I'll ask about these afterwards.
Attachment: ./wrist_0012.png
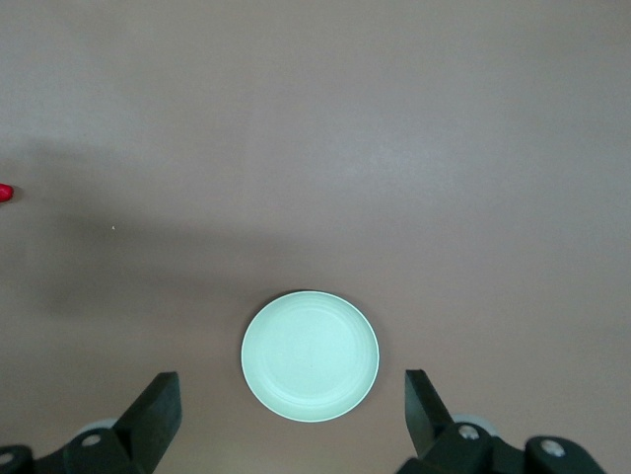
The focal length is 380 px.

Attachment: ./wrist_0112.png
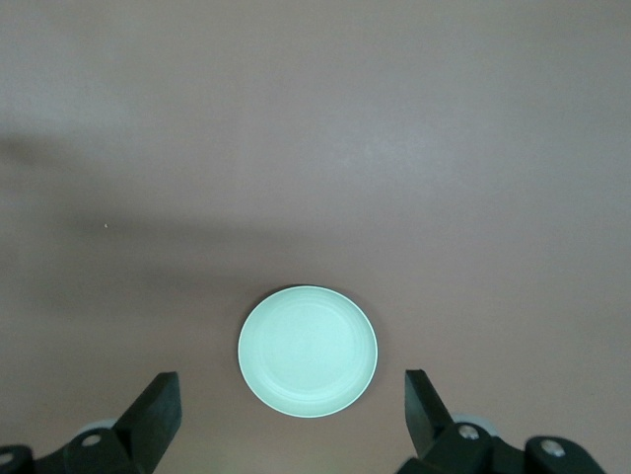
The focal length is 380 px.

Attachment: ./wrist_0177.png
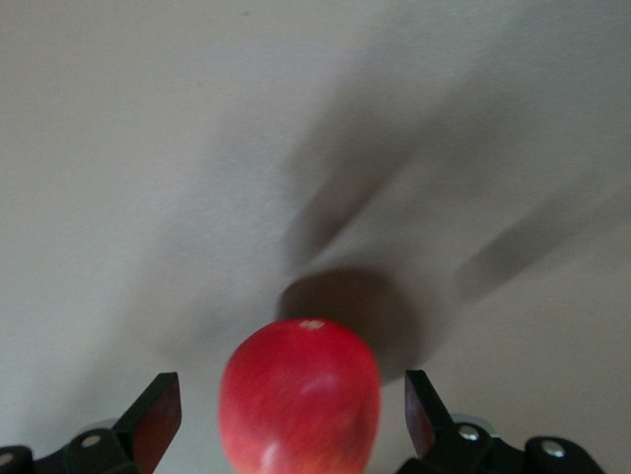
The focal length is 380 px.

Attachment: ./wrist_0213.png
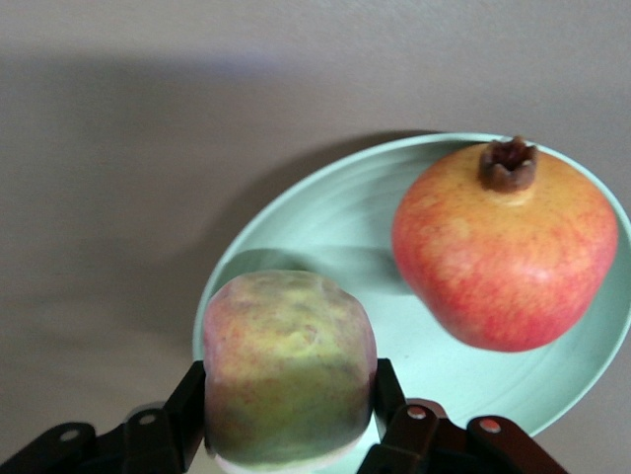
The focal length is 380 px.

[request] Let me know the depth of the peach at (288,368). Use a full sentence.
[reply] Relative to the camera, the peach at (288,368) sits at a depth of 0.118 m.
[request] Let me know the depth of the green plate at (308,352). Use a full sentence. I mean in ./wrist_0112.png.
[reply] Measured from the camera, the green plate at (308,352) is 0.620 m away.
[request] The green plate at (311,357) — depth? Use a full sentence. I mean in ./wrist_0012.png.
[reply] From the lens, the green plate at (311,357) is about 0.628 m away.
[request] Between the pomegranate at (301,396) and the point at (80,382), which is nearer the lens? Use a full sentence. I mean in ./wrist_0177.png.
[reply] Looking at the point at (80,382) and the pomegranate at (301,396), what sits nearer the lens is the pomegranate at (301,396).
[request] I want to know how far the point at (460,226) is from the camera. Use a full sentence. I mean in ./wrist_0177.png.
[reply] The image puts the point at (460,226) at a depth of 0.157 m.
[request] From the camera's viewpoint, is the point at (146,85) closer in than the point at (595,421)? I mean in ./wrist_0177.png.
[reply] yes
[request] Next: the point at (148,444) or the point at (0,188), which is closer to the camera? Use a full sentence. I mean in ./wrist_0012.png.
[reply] The point at (148,444) and the point at (0,188) differ in depth, and the closer of them is the point at (148,444).
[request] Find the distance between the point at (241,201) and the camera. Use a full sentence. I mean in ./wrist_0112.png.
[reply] From where the picture was taken, the point at (241,201) is about 0.597 m away.
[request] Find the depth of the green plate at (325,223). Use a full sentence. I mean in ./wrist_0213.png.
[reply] The camera's distance to the green plate at (325,223) comes out to 0.170 m.
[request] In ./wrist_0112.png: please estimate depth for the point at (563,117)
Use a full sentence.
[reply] In camera coordinates, the point at (563,117) has a depth of 0.564 m.
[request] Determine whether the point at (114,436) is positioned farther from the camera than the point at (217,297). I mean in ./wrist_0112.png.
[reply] no
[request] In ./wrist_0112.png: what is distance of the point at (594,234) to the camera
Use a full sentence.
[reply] By my estimate, the point at (594,234) is 0.589 m from the camera.
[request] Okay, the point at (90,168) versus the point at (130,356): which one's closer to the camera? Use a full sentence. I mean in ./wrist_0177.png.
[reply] Between the point at (130,356) and the point at (90,168), the nearer to the camera turns out to be the point at (90,168).
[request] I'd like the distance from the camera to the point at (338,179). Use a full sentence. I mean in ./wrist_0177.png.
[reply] From the lens, the point at (338,179) is about 0.161 m away.
